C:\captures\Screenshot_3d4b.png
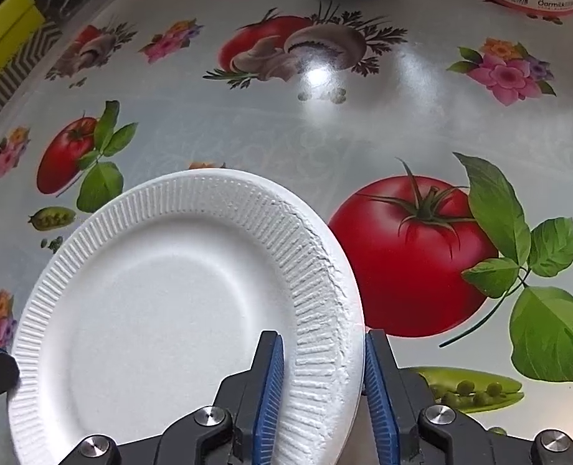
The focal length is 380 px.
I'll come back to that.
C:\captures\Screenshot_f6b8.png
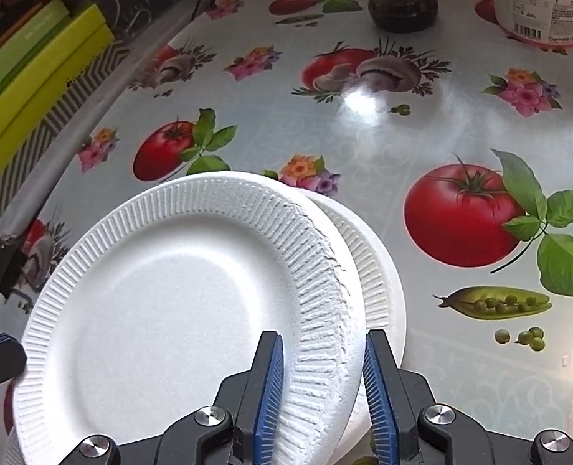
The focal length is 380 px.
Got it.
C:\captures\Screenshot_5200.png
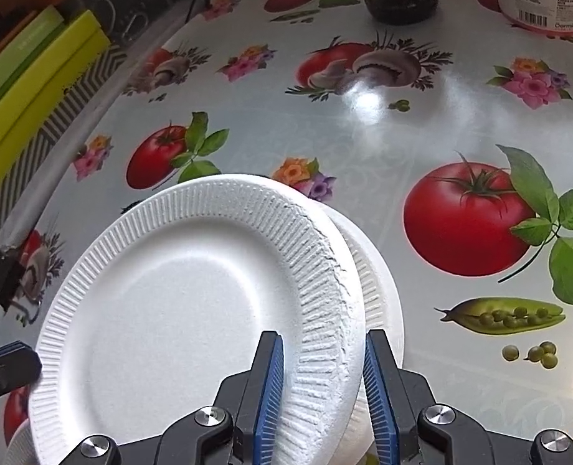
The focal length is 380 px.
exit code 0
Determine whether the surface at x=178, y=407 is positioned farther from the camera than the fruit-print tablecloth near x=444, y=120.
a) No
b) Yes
a
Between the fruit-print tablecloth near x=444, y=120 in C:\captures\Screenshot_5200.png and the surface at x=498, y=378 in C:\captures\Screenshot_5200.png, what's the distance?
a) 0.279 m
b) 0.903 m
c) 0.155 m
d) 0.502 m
c
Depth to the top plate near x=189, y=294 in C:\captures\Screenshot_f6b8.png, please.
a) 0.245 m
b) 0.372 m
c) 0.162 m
c
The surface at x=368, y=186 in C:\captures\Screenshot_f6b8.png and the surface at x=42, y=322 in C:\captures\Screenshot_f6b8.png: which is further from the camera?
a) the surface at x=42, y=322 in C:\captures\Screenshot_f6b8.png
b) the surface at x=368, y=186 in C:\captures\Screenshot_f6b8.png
b
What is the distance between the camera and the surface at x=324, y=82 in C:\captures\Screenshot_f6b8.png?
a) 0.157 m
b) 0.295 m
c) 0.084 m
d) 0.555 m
b
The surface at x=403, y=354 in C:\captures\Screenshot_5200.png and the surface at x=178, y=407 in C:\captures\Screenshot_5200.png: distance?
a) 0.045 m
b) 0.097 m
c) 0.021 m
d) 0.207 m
b
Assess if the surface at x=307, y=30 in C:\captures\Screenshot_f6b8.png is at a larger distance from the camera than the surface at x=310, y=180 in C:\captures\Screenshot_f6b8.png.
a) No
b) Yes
b
